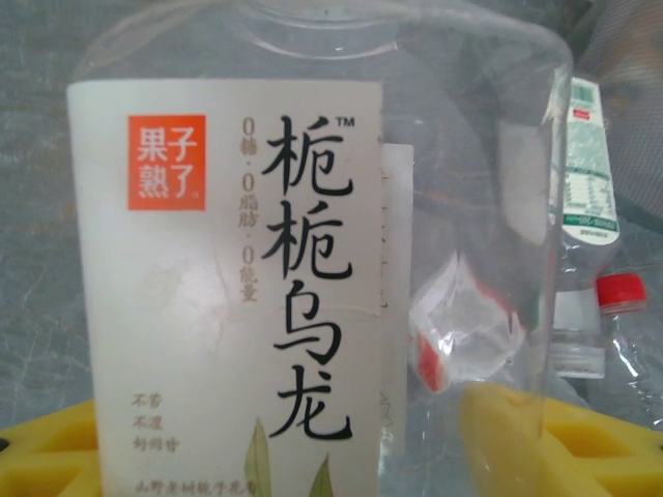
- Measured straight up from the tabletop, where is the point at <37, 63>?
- 0.0 centimetres.
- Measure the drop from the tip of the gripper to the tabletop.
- 15.6 centimetres.
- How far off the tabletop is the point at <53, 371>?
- 0.0 centimetres.
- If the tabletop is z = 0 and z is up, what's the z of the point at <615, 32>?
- 7.8 centimetres.
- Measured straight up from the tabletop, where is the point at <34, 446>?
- 17.8 centimetres.
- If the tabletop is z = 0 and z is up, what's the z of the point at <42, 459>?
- 18.1 centimetres.
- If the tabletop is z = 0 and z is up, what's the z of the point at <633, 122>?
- 6.3 centimetres.
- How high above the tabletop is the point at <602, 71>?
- 6.3 centimetres.
